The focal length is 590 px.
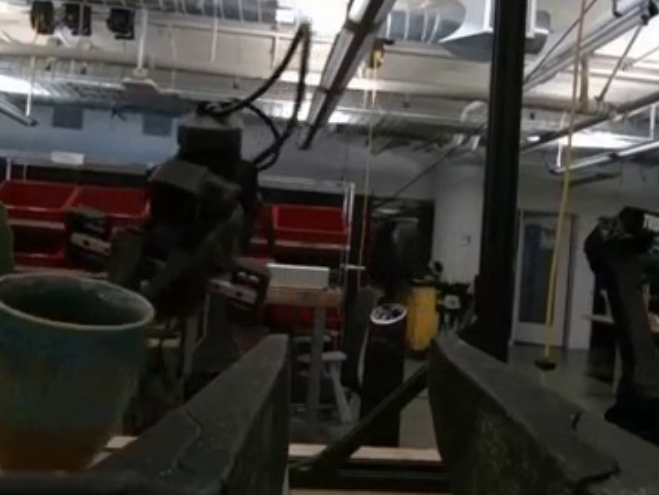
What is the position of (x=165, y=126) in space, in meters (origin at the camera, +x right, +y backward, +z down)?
(-1.487, -5.327, -1.085)

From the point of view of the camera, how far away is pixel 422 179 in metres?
5.305

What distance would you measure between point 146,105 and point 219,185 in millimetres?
5111

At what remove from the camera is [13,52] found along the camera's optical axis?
460.1cm

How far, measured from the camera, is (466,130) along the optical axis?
204.44 inches

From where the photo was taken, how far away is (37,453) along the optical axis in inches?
13.41

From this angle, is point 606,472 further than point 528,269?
No

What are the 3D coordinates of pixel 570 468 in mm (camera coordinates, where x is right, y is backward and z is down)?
(25, -62, 23)

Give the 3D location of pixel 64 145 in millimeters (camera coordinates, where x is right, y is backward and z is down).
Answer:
(-2337, -5162, -899)

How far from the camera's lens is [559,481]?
6.3 centimetres

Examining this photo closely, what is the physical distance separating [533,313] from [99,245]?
16.908 feet

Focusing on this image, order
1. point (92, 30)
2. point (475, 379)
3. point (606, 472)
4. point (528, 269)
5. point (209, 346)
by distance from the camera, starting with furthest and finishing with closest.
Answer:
1. point (528, 269)
2. point (92, 30)
3. point (209, 346)
4. point (475, 379)
5. point (606, 472)

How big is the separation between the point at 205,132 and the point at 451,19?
310.3 centimetres

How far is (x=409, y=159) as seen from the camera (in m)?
5.286

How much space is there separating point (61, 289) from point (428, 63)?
4394mm

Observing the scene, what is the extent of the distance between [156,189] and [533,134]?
4.708 metres

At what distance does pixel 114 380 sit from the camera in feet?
1.178

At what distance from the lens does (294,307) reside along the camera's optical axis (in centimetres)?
300.8

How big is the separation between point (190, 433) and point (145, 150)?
5518mm

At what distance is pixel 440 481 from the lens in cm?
78.1

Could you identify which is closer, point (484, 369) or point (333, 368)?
point (484, 369)

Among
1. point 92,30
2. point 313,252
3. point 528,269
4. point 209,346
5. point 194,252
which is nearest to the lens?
point 194,252

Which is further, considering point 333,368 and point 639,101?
point 639,101
